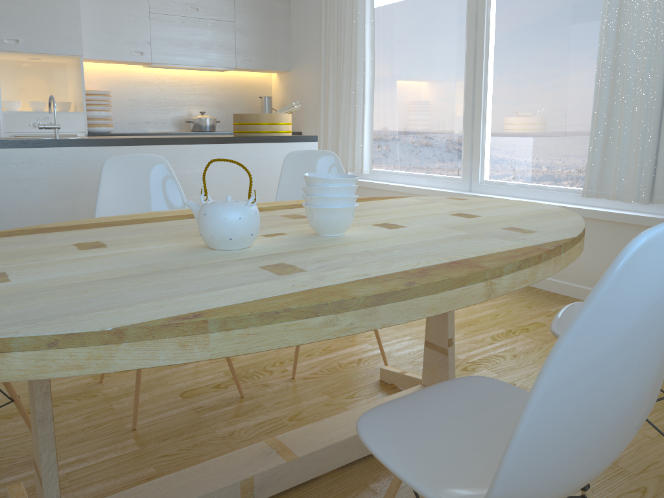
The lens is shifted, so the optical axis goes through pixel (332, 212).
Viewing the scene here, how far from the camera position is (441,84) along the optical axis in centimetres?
426

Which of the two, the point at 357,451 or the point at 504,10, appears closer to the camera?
the point at 357,451

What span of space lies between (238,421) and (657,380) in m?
1.47

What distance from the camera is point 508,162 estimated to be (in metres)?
3.83

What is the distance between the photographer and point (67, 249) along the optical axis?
1.35 meters

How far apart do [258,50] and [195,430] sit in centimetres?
427

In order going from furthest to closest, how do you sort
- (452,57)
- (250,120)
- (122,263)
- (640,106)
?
(452,57)
(250,120)
(640,106)
(122,263)

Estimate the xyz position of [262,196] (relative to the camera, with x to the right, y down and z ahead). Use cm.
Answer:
(-42, -10, 348)

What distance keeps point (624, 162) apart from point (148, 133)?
361cm

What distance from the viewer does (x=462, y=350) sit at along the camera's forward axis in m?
2.61

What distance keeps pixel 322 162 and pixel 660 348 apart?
6.75 ft

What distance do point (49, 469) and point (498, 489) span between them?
38.4 inches

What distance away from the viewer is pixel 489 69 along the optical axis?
3883 millimetres

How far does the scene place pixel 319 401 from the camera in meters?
2.14

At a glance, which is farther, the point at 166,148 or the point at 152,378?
the point at 166,148

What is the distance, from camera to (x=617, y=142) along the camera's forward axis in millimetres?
3016

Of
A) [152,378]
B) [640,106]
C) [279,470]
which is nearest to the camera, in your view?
[279,470]

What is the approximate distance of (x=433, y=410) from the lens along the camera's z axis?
1128 mm

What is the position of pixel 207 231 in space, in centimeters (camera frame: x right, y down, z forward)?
(-29, 4, 132)

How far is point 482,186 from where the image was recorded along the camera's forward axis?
3.98 meters

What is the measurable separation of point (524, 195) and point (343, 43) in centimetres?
210

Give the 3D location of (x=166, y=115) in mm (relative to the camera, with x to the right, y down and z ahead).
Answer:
(-1581, -932, 5478)
